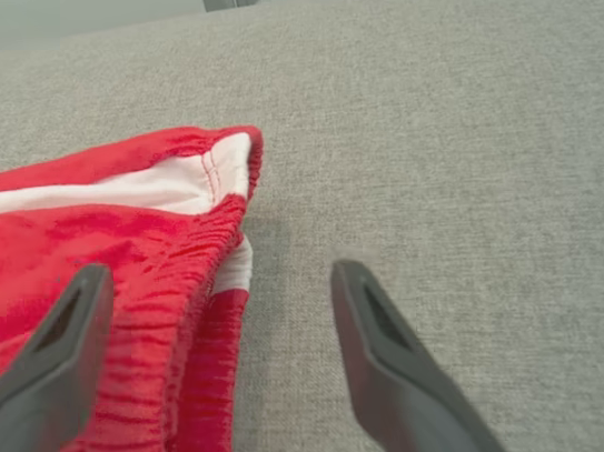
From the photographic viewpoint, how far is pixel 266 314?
0.562 ft

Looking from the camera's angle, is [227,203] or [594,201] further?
[594,201]

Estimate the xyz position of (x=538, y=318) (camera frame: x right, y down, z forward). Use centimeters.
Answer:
(6.4, 2.6, 16.4)

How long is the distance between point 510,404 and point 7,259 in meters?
0.151

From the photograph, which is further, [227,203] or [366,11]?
[366,11]

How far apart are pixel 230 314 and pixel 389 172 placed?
8.9 centimetres

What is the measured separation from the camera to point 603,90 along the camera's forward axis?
23.5cm

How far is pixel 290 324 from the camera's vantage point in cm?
16.9

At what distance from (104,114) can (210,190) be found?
0.442ft

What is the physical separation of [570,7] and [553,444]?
0.233 meters

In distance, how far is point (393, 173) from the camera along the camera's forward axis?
211mm

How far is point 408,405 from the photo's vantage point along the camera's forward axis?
0.080m

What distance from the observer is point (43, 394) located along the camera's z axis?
2.82 inches

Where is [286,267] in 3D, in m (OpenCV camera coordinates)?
(-0.006, 0.014, 0.184)

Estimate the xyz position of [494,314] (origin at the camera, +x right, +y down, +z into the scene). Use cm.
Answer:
(5.3, 2.5, 16.6)

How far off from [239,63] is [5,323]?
0.632 ft

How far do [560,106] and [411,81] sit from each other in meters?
0.059

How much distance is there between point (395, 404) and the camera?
0.081 metres

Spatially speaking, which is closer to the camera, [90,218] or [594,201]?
[90,218]

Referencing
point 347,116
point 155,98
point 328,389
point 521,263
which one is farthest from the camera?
point 155,98

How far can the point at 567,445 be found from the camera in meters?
0.141

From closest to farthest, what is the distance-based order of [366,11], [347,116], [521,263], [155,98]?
[521,263] < [347,116] < [155,98] < [366,11]

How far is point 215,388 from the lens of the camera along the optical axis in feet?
0.460
